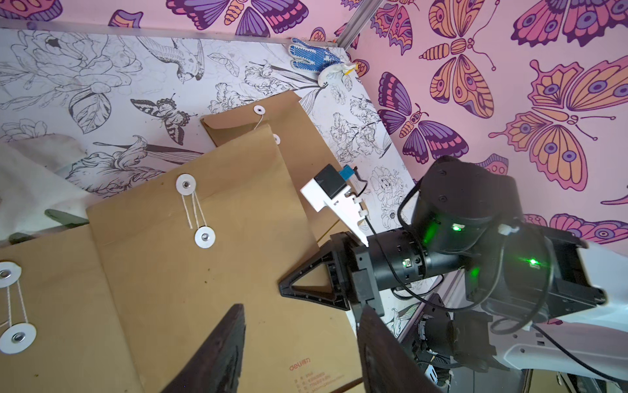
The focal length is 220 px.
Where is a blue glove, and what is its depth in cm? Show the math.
Location: (315, 59)
Endpoints: (310, 70), (318, 47)
Span in pixels = √((318 - 310)² + (70 - 47)²) = 24 px
Actual span ≈ 7.0 cm
Distance from the camera = focal length × actual span / span in pixels = 220 × 7.0 / 24 = 64.2 cm
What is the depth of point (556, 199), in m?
0.50
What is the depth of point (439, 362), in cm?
48.1
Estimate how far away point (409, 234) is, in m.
0.24
